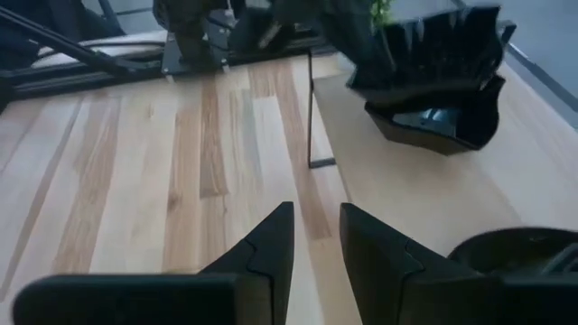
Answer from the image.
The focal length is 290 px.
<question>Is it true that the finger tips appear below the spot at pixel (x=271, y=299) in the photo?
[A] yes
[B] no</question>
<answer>B</answer>
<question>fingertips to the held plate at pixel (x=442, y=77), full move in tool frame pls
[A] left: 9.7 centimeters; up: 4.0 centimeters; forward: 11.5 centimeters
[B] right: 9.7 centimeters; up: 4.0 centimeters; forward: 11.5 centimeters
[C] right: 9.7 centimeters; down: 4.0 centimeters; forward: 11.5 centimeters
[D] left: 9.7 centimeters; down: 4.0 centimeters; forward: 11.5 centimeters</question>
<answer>B</answer>
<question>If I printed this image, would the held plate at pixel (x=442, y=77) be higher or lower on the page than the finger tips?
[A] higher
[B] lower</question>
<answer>A</answer>
